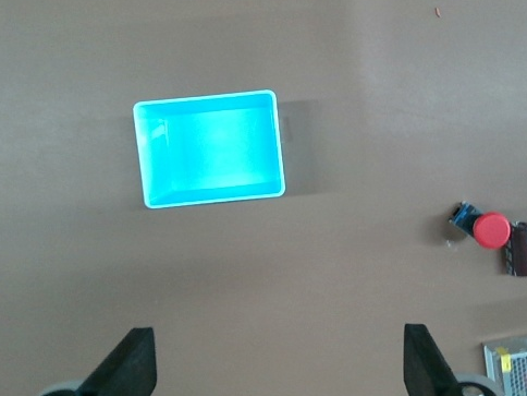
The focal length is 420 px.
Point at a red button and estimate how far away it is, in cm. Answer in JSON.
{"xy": [492, 226], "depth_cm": 43.6}
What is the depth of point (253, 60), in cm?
48.9
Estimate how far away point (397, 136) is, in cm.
50.0
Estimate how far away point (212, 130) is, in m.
0.493
